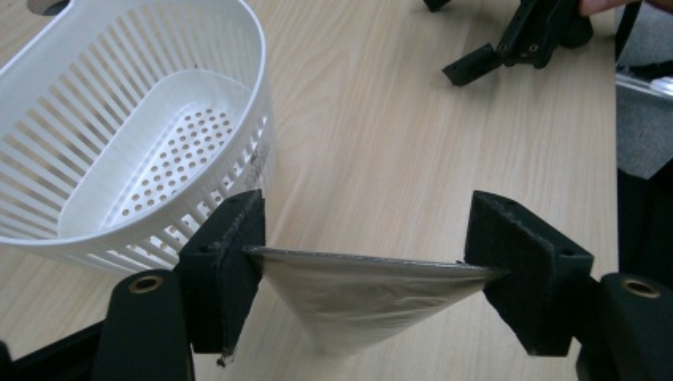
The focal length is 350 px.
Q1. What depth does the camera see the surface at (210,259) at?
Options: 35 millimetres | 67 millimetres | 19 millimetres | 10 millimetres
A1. 67 millimetres

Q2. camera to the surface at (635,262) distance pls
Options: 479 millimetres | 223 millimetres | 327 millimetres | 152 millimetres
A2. 327 millimetres

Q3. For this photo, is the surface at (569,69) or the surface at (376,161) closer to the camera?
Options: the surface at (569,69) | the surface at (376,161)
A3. the surface at (376,161)

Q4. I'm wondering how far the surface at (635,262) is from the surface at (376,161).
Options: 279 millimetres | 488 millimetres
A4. 279 millimetres

